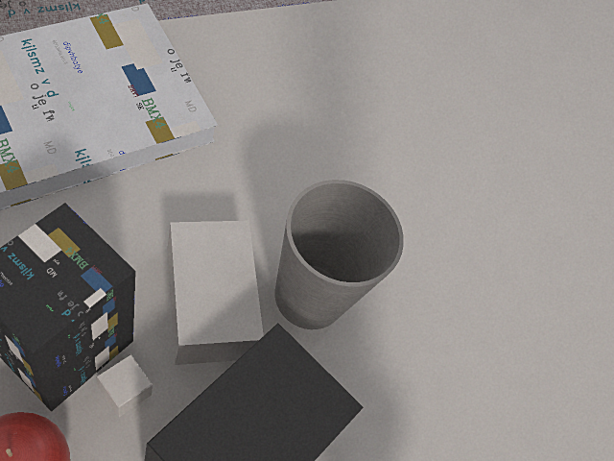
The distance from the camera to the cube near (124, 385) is 50.2 centimeters.
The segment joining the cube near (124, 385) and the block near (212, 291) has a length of 9.1 centimeters.
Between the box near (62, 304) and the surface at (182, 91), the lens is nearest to the box near (62, 304).
